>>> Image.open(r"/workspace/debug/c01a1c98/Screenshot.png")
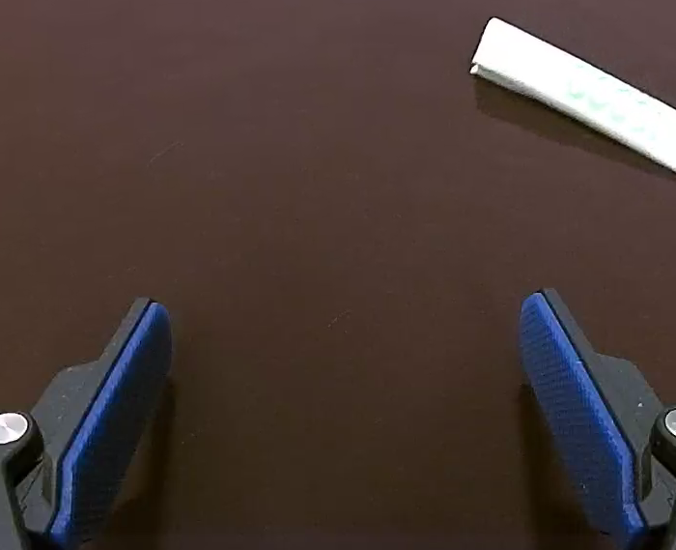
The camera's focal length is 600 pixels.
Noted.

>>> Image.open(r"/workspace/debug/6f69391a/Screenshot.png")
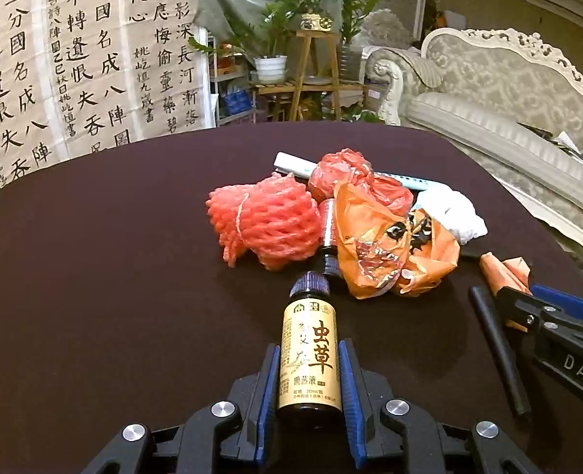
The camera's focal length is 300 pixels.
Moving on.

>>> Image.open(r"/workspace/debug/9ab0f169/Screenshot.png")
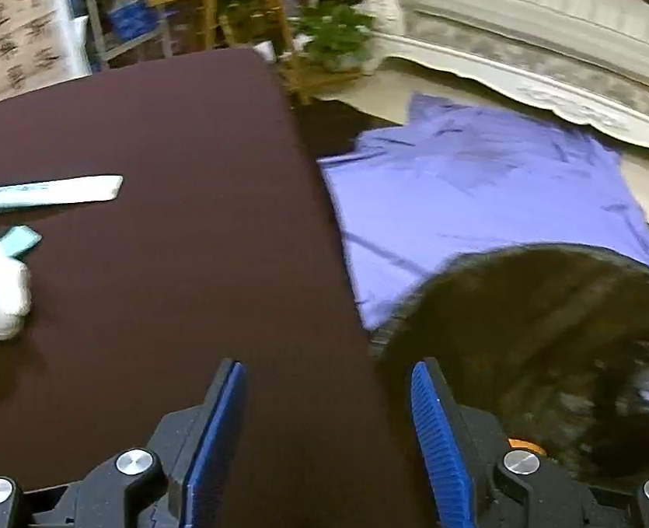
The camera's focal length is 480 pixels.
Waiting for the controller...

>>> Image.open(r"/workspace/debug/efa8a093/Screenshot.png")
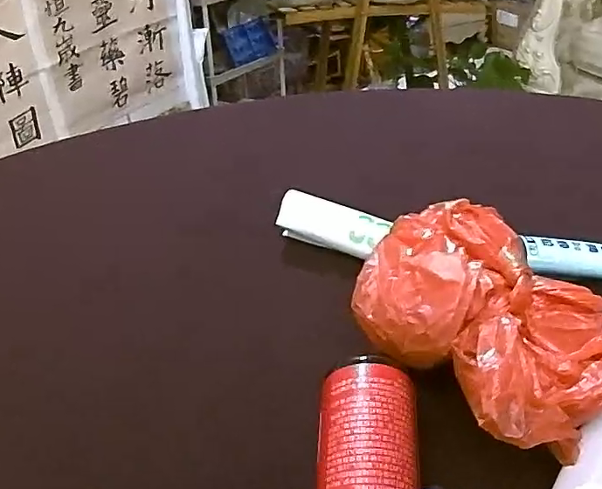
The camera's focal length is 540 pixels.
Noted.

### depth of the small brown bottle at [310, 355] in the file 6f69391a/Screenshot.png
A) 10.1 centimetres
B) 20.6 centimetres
A

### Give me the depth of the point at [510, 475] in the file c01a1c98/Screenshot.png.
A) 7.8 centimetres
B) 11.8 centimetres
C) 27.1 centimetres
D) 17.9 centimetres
B

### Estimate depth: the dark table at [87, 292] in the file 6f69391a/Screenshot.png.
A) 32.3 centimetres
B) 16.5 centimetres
B

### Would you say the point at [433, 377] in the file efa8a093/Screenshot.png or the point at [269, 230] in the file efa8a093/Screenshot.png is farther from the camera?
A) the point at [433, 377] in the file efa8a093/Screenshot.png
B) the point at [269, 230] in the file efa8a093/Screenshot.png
B

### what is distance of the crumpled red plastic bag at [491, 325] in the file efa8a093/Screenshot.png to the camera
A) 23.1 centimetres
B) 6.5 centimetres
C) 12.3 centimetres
C

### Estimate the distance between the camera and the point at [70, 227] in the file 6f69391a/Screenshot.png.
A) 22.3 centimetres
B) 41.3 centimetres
A

